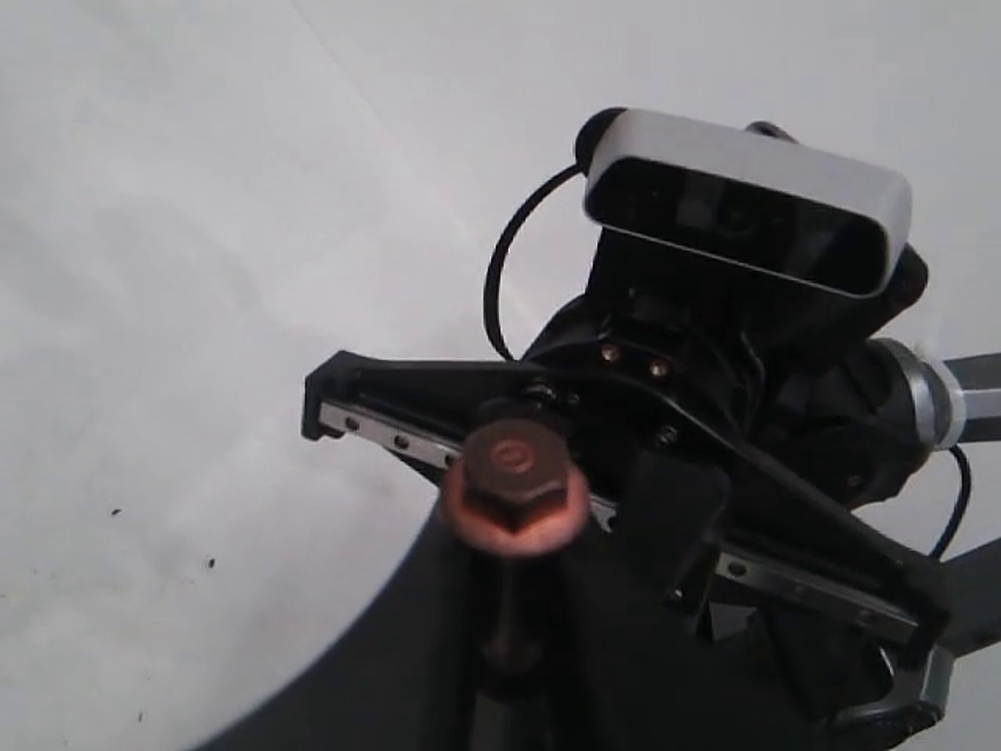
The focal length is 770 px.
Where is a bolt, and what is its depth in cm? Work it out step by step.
Position in the image: (516, 462)
Edges: (465, 475), (566, 475)
Size in pixels = 566 - 465 = 101 px
True size: about 1.2 cm
Distance from the camera = focal length * true size / size in pixels = 770 * 1.2 / 101 = 9.1 cm
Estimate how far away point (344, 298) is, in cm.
50.4
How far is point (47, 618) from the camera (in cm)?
25.0
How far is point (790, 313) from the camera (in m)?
0.224
